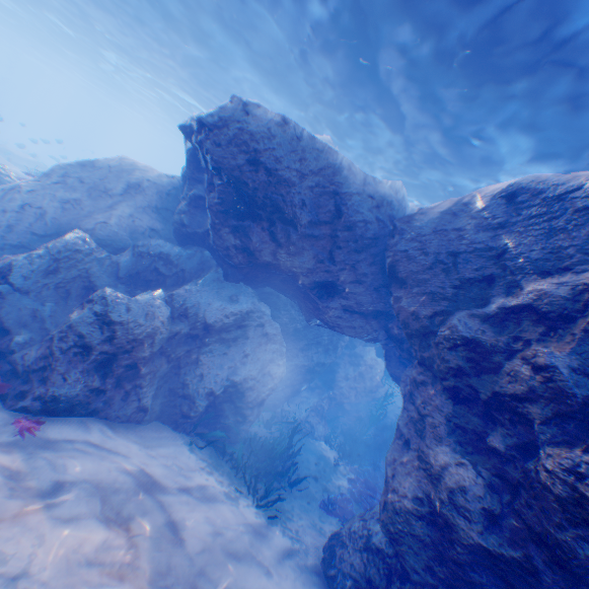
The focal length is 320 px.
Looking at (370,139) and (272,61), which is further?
(370,139)

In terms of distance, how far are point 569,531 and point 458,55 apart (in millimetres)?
10123

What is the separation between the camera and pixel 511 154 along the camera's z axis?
1091cm

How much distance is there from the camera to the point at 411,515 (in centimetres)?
497

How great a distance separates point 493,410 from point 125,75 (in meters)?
39.5

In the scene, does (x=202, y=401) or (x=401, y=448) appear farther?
(x=202, y=401)

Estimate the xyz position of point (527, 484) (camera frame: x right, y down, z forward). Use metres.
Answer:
(2.86, 2.33, 3.83)

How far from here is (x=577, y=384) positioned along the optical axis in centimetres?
373

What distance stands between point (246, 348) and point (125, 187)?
5877 mm

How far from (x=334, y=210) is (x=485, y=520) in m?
5.82

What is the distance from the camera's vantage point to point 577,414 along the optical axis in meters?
3.77

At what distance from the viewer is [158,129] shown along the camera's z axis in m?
56.6

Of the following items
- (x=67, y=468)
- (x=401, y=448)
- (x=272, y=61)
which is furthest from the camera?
(x=272, y=61)

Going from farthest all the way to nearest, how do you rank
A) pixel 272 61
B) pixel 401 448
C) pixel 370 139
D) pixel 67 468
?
pixel 370 139 → pixel 272 61 → pixel 401 448 → pixel 67 468

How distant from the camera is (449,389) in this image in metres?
5.44

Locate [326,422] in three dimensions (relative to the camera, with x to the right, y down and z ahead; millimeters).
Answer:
(1500, 5841, 14638)

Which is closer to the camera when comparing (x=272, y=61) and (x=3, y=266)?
(x=3, y=266)

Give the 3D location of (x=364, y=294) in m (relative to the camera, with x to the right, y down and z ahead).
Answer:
(1.72, 0.01, 7.88)

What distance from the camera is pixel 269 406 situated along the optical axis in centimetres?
1234

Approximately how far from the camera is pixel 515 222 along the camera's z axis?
17.7 ft

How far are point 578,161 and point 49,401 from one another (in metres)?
14.5

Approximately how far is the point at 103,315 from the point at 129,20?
797 inches

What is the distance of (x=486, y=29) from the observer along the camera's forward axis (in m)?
7.28
